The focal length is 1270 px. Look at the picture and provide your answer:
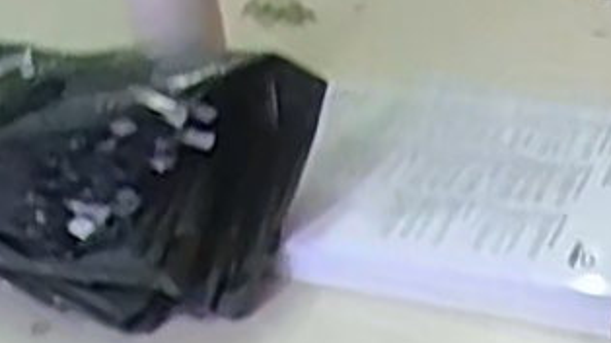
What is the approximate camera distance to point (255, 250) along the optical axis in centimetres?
79.2

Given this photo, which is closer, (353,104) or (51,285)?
(51,285)

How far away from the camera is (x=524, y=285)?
0.73 metres

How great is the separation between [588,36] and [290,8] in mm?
273

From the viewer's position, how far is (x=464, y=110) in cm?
86.1

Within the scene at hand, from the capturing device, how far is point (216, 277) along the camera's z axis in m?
0.77

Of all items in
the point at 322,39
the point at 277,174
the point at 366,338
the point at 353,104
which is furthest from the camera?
the point at 322,39

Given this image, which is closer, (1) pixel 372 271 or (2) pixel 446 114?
(1) pixel 372 271

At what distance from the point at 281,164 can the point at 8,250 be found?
0.564 ft

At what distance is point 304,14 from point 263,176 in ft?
1.24

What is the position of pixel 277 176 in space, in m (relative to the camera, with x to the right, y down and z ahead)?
(-0.017, 0.003, 0.802)

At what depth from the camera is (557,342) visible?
2.344 ft

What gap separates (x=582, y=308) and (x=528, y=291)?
34mm

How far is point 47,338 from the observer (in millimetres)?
787

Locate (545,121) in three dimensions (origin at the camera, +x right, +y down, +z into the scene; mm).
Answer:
(162, -34, 850)

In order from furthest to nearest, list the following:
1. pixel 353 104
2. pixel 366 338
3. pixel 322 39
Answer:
pixel 322 39 → pixel 353 104 → pixel 366 338

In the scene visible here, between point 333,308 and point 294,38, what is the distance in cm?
44.0

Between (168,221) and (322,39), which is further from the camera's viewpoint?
(322,39)

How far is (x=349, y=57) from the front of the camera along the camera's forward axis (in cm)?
112.7

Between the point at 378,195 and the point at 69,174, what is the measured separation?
193 millimetres

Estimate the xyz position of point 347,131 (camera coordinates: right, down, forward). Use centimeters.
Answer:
(3.2, -3.0, 96.1)

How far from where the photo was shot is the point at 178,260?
0.75 meters

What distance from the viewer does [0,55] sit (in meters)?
0.91
